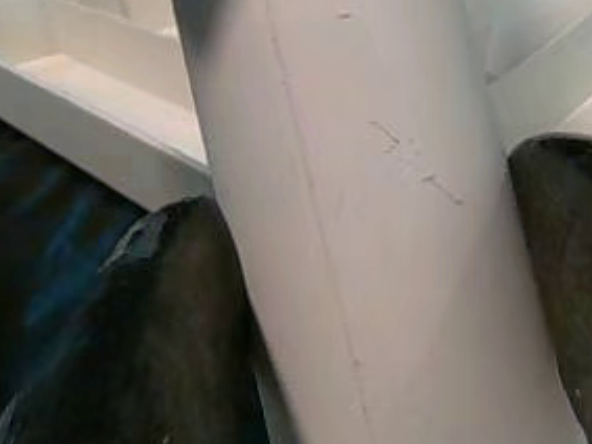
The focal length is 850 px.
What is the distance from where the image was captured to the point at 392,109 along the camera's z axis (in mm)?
85

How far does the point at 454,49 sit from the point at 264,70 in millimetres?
21

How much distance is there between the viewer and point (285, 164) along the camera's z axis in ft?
0.285

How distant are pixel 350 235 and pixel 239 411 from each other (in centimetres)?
2.0

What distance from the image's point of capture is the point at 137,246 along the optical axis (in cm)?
8.8

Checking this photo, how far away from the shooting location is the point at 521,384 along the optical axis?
0.285 ft

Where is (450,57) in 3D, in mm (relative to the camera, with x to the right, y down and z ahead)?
(16, -18, 89)

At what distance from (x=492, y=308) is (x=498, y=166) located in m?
0.016

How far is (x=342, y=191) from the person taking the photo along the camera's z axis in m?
0.085

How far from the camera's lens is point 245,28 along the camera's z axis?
0.088 meters

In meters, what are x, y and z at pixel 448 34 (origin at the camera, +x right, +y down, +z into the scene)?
(0.016, -0.020, 0.089)

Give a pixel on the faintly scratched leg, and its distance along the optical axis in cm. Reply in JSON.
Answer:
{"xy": [342, 101], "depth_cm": 8.5}

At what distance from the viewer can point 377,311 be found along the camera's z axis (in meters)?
0.085

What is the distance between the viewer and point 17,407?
6.8cm

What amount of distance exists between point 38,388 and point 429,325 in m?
0.037
